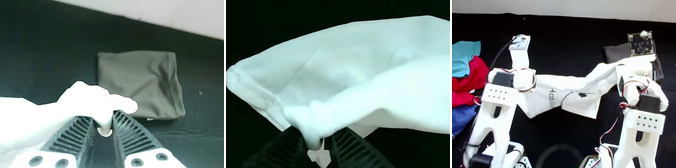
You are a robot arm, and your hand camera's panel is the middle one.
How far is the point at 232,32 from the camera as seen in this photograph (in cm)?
21.6

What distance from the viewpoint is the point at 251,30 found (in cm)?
21.6

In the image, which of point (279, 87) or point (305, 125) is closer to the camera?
point (305, 125)

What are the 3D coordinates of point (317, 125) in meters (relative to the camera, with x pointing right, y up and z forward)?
(-0.011, -0.022, 0.116)

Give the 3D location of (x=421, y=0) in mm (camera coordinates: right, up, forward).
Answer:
(84, 85, 226)

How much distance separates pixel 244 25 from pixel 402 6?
6.23 inches

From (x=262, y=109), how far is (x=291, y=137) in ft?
0.362

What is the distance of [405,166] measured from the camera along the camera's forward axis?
22.7cm

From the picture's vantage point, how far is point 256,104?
0.203 metres

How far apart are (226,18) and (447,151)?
0.855 ft

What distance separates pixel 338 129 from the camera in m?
0.119

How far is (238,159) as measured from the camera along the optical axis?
21.6 cm

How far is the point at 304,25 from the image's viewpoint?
219 mm

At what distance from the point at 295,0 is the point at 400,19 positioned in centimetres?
10.5

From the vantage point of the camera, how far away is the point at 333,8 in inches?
8.69

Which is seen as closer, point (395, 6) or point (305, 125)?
point (305, 125)

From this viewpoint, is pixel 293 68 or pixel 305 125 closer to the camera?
pixel 305 125

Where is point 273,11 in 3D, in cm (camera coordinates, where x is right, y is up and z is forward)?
(-6.3, 7.0, 21.7)

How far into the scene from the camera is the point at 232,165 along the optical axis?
0.709ft

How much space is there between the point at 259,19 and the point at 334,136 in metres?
0.156

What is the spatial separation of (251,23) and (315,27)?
6.2 cm
